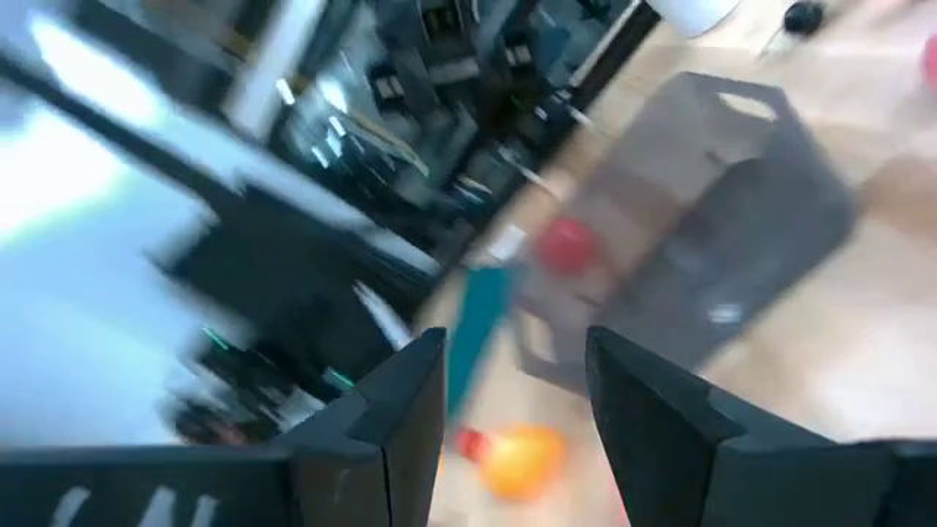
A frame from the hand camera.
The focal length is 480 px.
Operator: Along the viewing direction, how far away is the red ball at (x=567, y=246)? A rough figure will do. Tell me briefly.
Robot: About 15 inches.
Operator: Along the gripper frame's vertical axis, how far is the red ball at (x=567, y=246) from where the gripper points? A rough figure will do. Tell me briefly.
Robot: Go 3 inches down.
